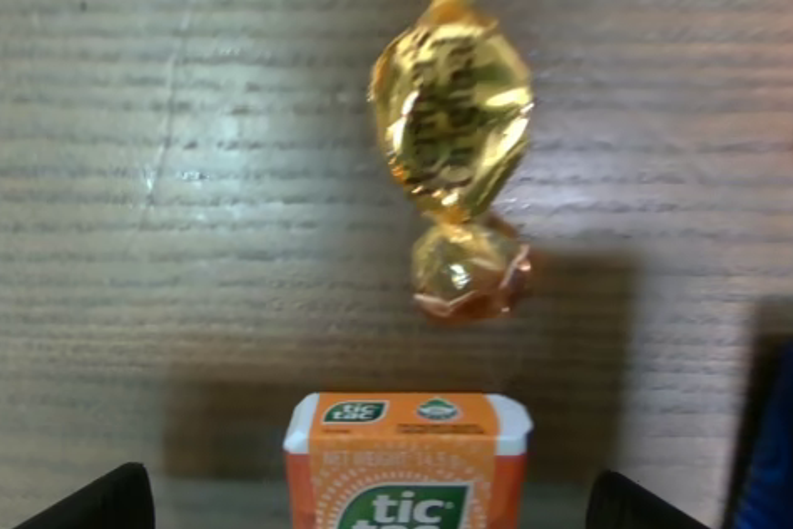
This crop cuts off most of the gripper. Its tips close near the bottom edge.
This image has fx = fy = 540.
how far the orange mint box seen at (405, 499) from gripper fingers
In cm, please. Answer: 1.5 cm
